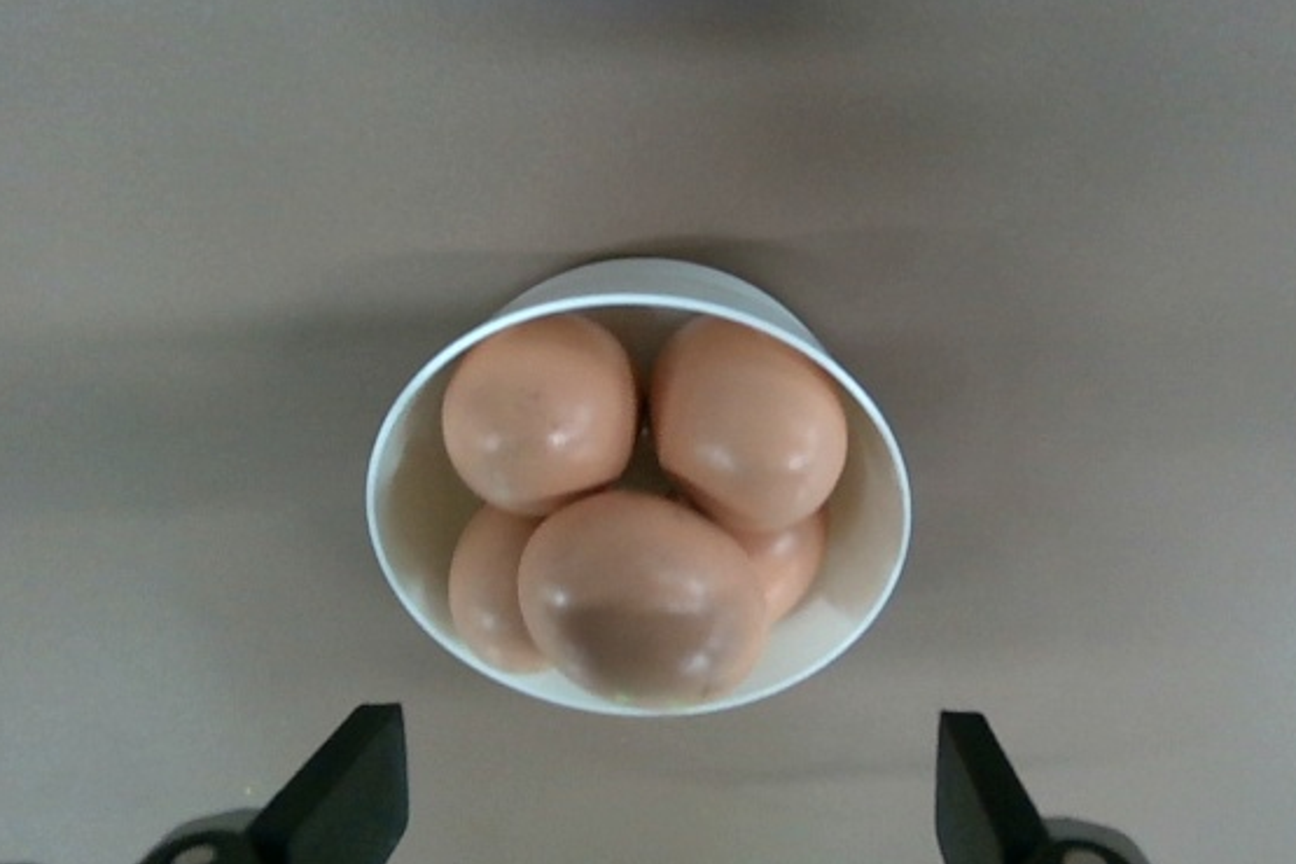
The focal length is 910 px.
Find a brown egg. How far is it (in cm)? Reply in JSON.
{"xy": [643, 601], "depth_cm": 17.3}
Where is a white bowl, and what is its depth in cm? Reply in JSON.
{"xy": [643, 297], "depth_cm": 17.2}
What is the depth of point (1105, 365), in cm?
23.3
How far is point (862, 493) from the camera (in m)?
0.209
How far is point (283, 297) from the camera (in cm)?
21.7
